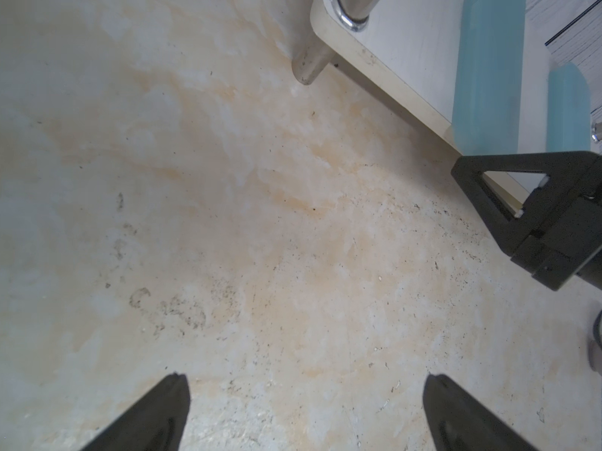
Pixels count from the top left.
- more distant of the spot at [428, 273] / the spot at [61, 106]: the spot at [428, 273]
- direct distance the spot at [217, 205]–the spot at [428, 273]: 23.6 cm
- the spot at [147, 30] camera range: 17.1 cm
